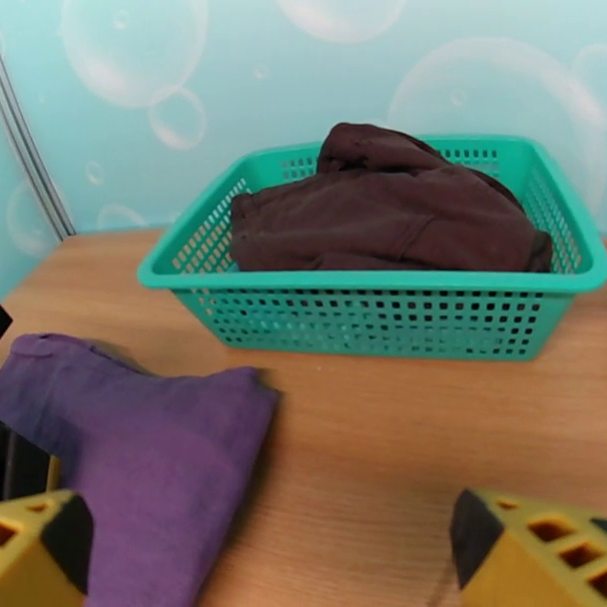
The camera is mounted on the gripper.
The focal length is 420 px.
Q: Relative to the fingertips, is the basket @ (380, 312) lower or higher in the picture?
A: higher
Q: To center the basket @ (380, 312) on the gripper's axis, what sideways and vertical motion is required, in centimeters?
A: 6.9 to the right, 3.9 down
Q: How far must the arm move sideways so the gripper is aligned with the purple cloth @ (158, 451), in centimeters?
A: 8.7 to the left
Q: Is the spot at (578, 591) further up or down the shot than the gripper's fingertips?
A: down
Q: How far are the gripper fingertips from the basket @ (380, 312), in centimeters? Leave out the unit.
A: 20.2
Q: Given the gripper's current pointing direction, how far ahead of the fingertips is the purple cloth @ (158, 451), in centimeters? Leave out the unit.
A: 15.5
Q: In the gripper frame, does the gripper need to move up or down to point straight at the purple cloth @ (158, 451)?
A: down
